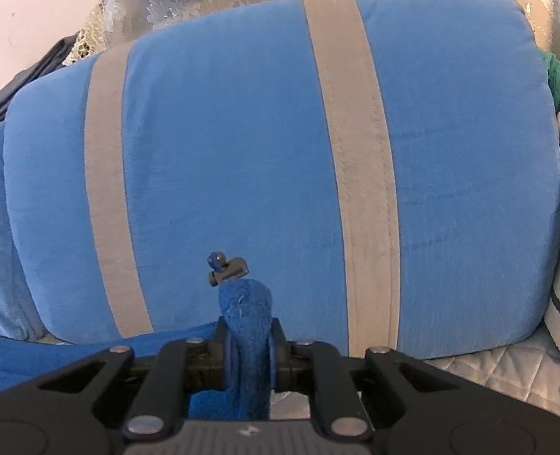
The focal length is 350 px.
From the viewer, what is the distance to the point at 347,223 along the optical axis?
0.251 metres

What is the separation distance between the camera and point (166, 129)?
10.15 inches

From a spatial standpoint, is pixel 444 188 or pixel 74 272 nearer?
pixel 444 188

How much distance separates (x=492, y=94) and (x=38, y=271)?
1.540ft

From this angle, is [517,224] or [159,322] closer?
[517,224]

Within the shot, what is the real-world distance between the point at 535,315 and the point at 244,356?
0.985 feet

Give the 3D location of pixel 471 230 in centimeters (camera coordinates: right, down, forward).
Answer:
(14.9, 0.1, 23.8)

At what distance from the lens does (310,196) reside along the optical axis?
9.85 inches

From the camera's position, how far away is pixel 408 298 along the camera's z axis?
0.258m

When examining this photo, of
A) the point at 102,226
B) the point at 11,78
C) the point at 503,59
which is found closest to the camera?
the point at 503,59

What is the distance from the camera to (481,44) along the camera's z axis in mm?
215

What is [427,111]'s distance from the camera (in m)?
0.228

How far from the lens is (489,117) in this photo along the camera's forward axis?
0.726 ft

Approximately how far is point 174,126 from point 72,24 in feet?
1.598

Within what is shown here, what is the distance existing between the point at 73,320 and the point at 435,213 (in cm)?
36.7

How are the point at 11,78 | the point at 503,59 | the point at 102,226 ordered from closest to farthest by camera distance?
the point at 503,59 < the point at 102,226 < the point at 11,78

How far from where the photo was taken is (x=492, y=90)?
0.218 metres

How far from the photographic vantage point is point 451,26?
0.719 feet

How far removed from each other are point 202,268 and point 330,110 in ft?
0.523

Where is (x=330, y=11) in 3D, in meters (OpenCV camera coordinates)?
(0.044, -0.173, 0.236)

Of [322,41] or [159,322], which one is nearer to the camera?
[322,41]

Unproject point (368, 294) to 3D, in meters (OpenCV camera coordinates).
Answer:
(0.070, 0.052, 0.261)

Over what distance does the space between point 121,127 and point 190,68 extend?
78 millimetres
